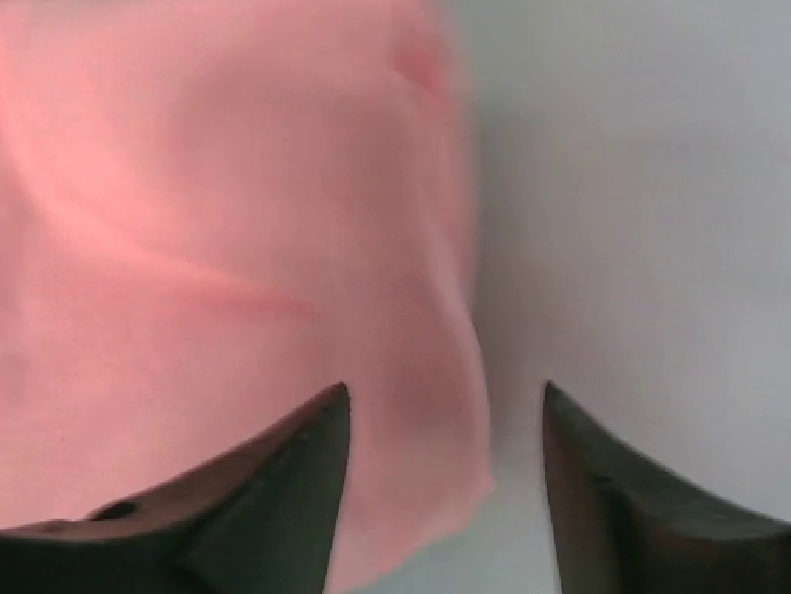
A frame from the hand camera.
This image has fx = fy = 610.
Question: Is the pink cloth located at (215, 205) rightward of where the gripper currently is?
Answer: no

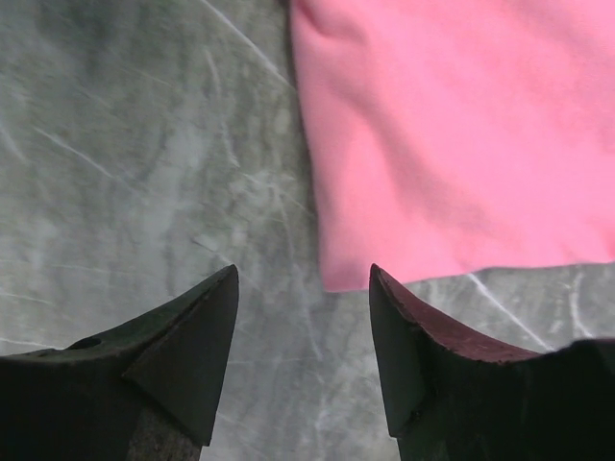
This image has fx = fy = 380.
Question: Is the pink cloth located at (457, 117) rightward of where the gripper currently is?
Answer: yes

